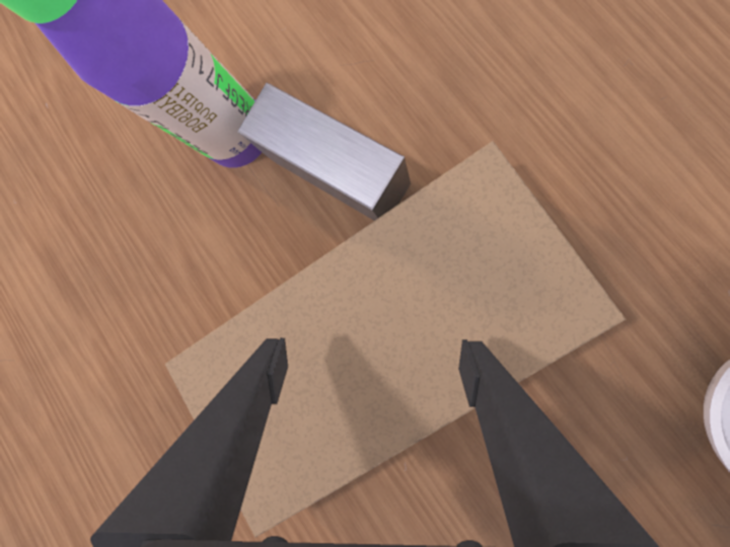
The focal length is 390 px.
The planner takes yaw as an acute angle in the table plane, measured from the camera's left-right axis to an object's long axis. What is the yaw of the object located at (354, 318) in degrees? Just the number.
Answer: 33
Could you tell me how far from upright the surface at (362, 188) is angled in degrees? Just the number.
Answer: 90
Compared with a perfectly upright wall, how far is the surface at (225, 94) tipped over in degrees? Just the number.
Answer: 0
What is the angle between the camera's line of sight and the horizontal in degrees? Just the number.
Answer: 79
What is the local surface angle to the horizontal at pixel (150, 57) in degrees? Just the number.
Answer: 71
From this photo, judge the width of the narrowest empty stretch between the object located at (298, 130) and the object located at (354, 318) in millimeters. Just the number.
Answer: 5
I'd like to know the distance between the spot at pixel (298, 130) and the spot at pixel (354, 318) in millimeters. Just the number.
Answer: 93
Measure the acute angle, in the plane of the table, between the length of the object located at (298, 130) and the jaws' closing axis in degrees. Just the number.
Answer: 32
